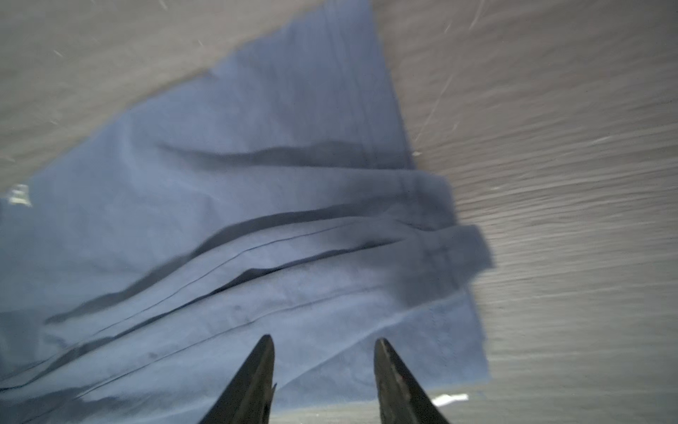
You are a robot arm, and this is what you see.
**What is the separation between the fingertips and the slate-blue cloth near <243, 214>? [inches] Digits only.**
3.9

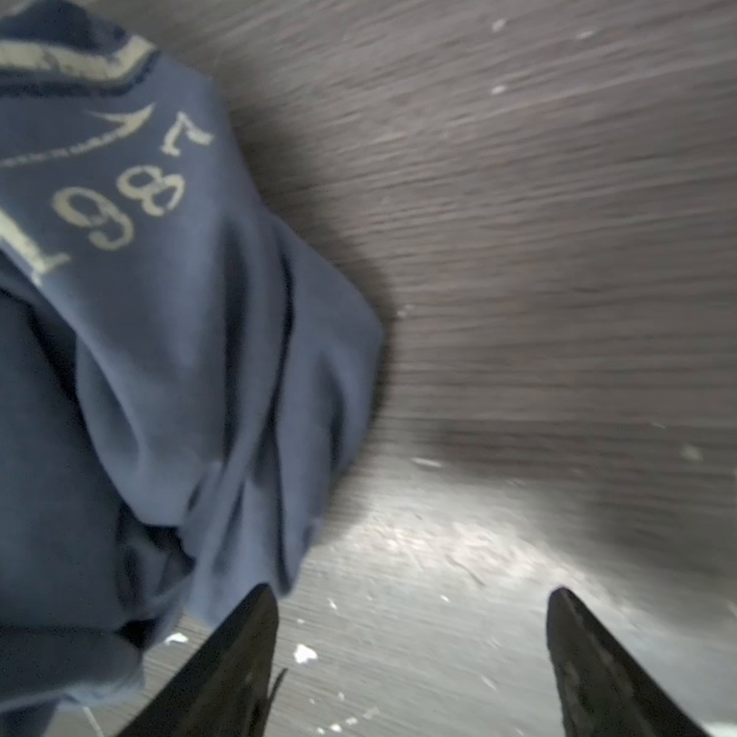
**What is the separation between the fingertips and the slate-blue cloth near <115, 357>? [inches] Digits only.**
3.5

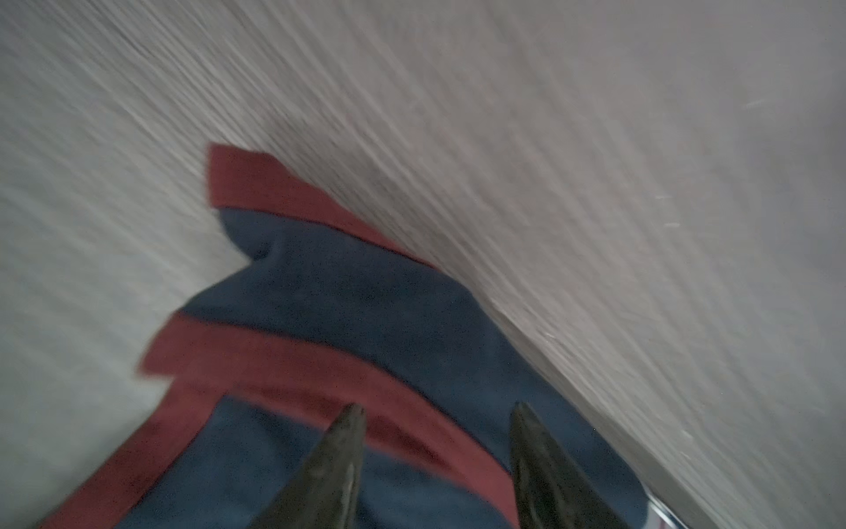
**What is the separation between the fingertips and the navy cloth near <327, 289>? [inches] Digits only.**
2.4

